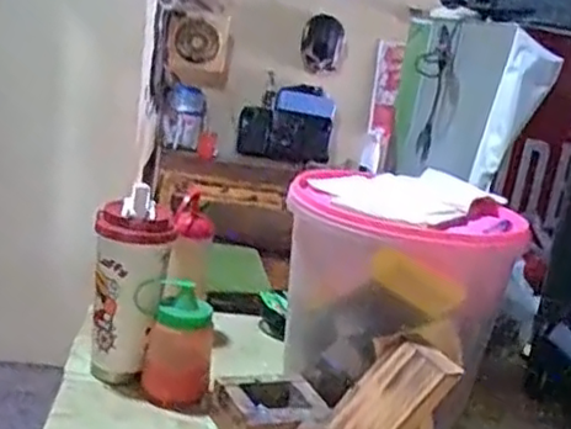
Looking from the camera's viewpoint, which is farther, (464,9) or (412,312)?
(464,9)

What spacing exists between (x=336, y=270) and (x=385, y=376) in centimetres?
12.1

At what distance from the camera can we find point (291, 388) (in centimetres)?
81.9

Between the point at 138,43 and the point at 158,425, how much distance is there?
2189mm

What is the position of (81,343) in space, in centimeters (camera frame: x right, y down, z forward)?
(-24.1, 15.2, 91.2)

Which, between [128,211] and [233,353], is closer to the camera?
[128,211]

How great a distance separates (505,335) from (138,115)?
207.1 cm

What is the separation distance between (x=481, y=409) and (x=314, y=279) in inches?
10.54

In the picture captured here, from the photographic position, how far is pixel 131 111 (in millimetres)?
2777

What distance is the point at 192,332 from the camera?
81.5 cm

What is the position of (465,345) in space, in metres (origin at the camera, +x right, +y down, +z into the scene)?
(0.186, 0.135, 0.810)

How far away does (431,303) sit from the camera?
780 millimetres

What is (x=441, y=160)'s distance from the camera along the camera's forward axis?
1498 mm

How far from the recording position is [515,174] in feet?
4.14

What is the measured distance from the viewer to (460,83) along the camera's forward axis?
4.728ft

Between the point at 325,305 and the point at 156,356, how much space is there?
187mm

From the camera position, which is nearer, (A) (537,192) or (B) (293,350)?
(B) (293,350)

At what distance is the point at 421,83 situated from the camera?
158.6 centimetres

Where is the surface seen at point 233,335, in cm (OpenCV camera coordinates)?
(-6.9, 16.0, 102.6)

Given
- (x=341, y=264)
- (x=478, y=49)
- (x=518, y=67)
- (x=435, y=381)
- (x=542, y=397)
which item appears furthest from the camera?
(x=478, y=49)

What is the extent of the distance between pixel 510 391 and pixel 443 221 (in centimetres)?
27.2

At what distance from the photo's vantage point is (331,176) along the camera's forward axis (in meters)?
0.92

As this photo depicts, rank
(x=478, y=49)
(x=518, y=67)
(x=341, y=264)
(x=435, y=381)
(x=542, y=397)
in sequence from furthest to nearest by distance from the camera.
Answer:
1. (x=478, y=49)
2. (x=518, y=67)
3. (x=542, y=397)
4. (x=341, y=264)
5. (x=435, y=381)
